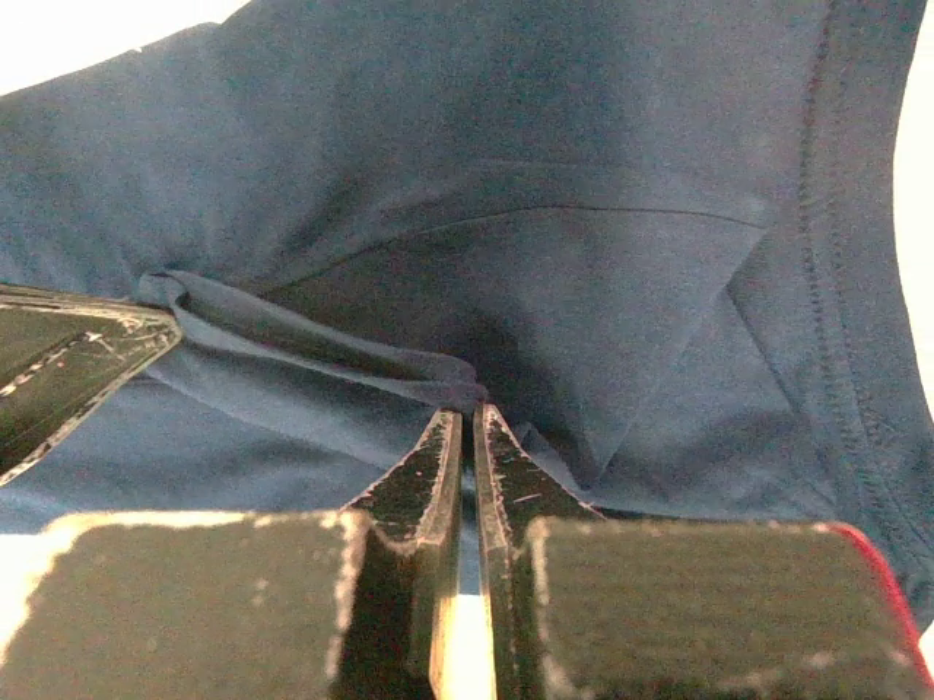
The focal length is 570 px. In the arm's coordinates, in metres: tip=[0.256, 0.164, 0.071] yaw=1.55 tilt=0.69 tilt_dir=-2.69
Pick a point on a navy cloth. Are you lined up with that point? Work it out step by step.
Navy cloth: pixel (601, 218)
Going straight down, the gripper lands at: (523, 357)
Offset right in the image ≈ 0.025 m
Offset up in the image ≈ 0.048 m
Image right, in the arm's axes = (cos(yaw), sin(yaw)) = (cos(1.55), sin(1.55)) = (0.021, 1.000)
Image up, in the arm's axes = (-sin(yaw), cos(yaw)) = (-1.000, 0.021)
Move = offset right × image right + offset up × image up = 0.025 × (0.021, 1.000) + 0.048 × (-1.000, 0.021) = (-0.047, 0.026) m
New position = tip + move = (0.256, 0.164) + (-0.047, 0.026) = (0.209, 0.190) m
Length of the move = √((-0.047)² + 0.026²) = 0.054 m
Lined up (within 0.02 m)? 0.054 ≥ 0.02, so no
